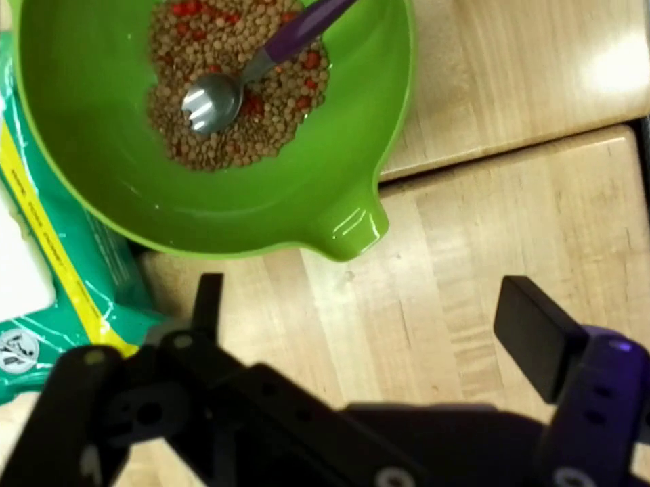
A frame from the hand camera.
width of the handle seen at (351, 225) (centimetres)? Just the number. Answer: 3.7
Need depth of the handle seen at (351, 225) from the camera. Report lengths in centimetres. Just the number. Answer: 24.1
